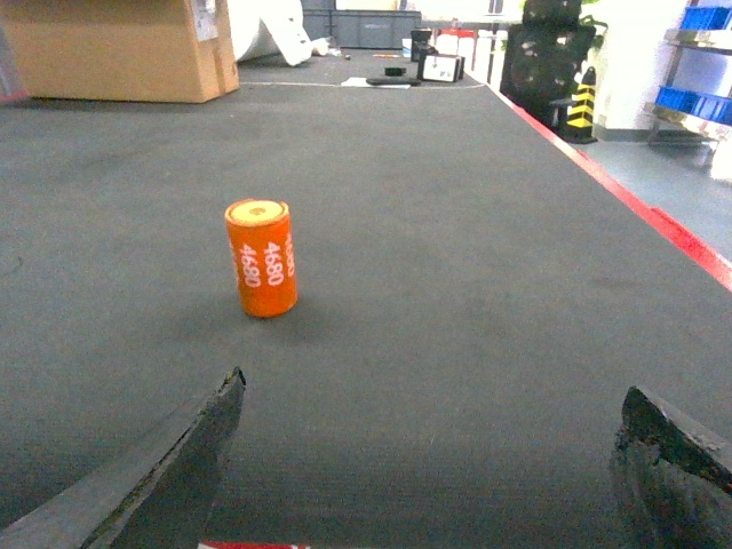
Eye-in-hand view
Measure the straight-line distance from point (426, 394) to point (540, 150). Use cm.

The real-world distance between point (426, 394) and point (540, 150) is approximately 67.7 centimetres.

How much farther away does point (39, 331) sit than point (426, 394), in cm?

Behind point (426, 394), at a greater camera distance, sits point (39, 331), by 4.7 centimetres.

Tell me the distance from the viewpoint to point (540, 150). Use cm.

Point (540, 150) lies at roughly 83.6 centimetres from the camera.

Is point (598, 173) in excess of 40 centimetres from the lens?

Yes

